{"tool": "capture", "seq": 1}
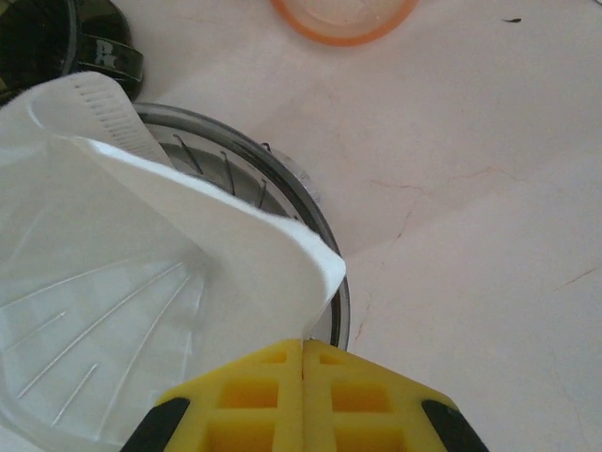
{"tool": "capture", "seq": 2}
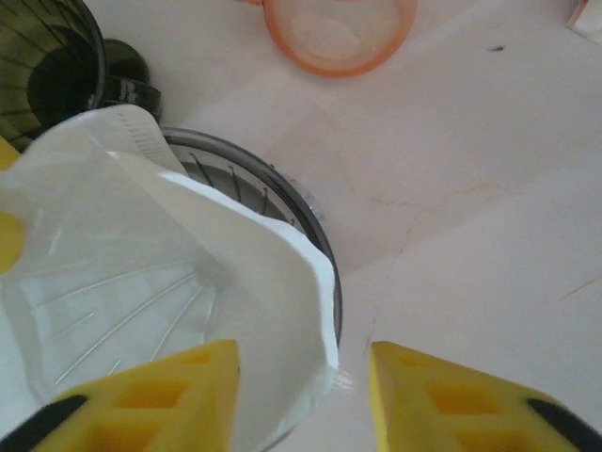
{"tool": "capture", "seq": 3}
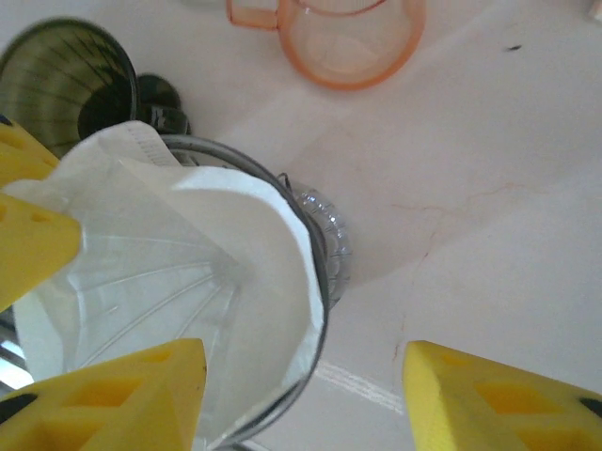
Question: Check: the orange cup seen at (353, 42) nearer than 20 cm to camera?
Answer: No.

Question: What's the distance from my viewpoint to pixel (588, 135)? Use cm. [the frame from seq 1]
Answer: 25.0

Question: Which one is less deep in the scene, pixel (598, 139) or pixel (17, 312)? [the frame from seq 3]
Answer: pixel (17, 312)

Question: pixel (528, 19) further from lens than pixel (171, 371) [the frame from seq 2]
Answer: Yes.

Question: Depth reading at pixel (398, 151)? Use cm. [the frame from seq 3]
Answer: 27.3

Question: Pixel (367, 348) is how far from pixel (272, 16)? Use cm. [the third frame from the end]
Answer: 24.1

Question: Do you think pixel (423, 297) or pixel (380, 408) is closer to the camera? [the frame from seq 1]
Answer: pixel (380, 408)

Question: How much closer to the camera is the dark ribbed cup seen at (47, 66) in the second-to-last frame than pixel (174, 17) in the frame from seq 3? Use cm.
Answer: 5.2

